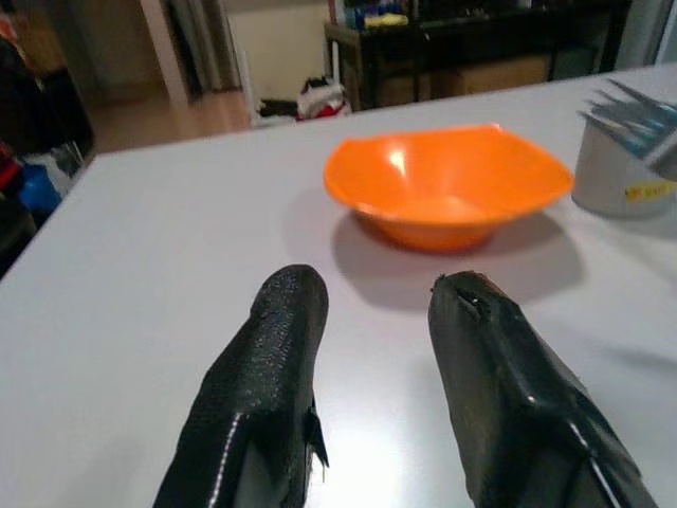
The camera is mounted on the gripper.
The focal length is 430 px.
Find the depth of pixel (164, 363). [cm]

26.0 centimetres.

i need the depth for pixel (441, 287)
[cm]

About 9.4 centimetres from the camera.

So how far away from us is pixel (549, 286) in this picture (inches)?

I'd say 11.4 inches.

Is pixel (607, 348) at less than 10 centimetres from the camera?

No.

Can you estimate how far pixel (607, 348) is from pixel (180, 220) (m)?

The distance is about 0.363 metres.

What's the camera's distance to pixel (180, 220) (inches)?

Looks like 16.4 inches.

